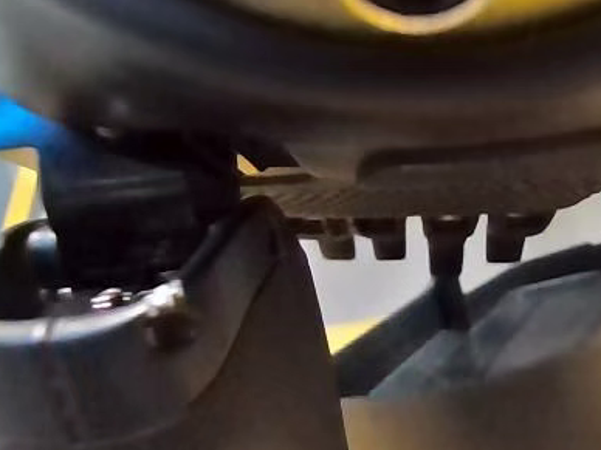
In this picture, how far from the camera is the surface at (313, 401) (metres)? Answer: 0.065 m.
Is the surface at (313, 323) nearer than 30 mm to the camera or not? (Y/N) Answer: N.
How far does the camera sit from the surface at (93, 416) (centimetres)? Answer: 4.6 cm.
